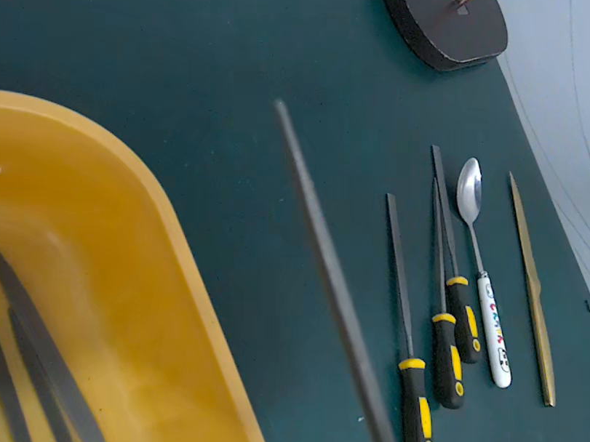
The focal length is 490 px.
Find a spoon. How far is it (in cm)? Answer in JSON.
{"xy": [468, 183], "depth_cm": 42.0}
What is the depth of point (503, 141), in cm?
52.9
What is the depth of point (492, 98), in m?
0.542
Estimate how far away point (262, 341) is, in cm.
25.3
